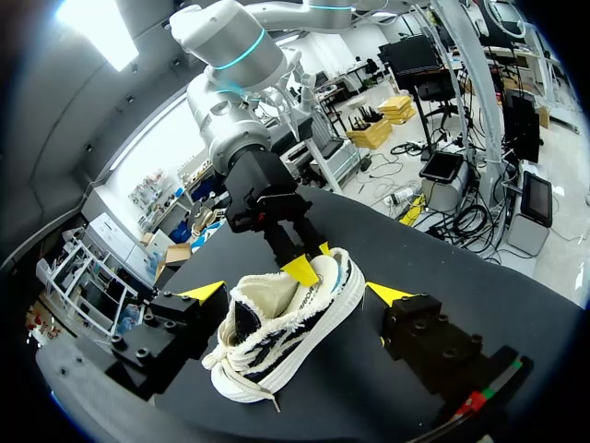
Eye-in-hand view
whether the spot at x=334, y=354 is farther from the viewer than the spot at x=438, y=131
[A] Yes
[B] No
[B]
Judge whether the spot at x=340, y=281 lies more than 0.45 metres away from the camera.
[A] Yes
[B] No
[B]
Work out how far the spot at x=438, y=131 is from the spot at x=340, y=281.
[A] 4.20 metres
[B] 2.07 metres
[B]
How far does the spot at x=345, y=215 lie from the point of view of this shot?
[A] 0.35 metres
[B] 0.05 metres
[C] 0.18 metres
[D] 0.09 metres
[A]
distance the spot at x=345, y=215 and the spot at x=395, y=199
[A] 1.12 metres
[B] 2.30 metres
[C] 9.69 metres
[D] 4.72 metres
[A]
Which has the larger depth value, the spot at x=395, y=199 or the spot at x=136, y=253?
[A] the spot at x=136, y=253
[B] the spot at x=395, y=199
[A]
What's the z-distance of the spot at x=345, y=131 from the camera?
[A] 2.22 metres
[B] 4.22 metres
[C] 0.62 metres
[D] 1.17 metres
[A]
